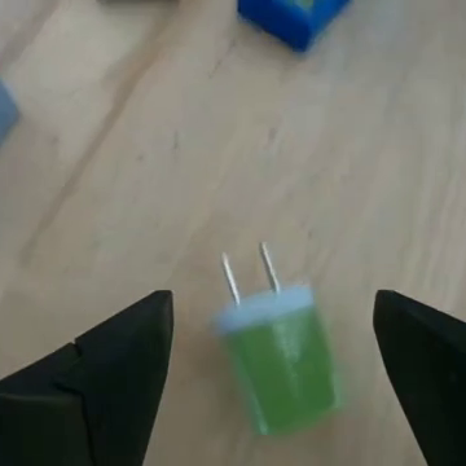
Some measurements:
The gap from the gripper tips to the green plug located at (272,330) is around 0.9cm.
